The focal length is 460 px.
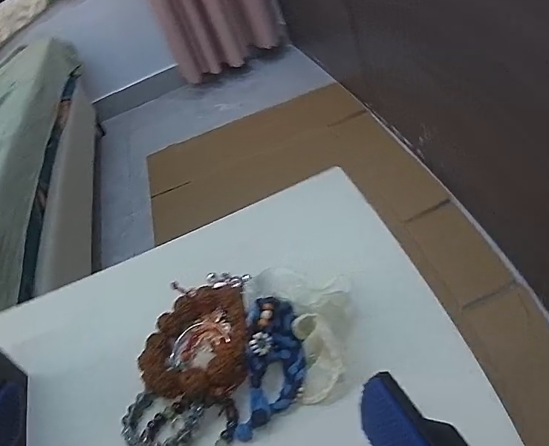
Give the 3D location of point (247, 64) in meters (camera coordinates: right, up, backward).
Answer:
(-0.093, 0.654, -1.814)

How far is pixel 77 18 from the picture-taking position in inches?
60.32

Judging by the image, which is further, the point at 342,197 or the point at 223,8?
the point at 223,8

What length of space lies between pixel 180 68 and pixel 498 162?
4.243 feet

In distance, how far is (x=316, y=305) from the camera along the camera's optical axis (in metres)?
0.28

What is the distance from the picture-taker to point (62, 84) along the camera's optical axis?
130.2cm

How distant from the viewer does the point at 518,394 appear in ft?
2.09

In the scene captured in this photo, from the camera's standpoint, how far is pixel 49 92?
1.14 meters

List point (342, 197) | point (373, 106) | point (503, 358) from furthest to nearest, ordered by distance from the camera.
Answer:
point (373, 106), point (503, 358), point (342, 197)

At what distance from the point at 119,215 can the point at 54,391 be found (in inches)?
39.67

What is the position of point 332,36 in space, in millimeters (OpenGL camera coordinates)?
(194, 569, -1320)

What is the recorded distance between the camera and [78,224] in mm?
997

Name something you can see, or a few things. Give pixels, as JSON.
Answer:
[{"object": "bracelets", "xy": [227, 380]}]

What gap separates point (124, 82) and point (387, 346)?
1752 millimetres

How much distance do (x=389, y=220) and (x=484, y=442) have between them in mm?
793

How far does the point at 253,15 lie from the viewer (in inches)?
64.17

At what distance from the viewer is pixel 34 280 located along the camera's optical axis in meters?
0.71

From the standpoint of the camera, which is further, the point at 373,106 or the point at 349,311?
the point at 373,106
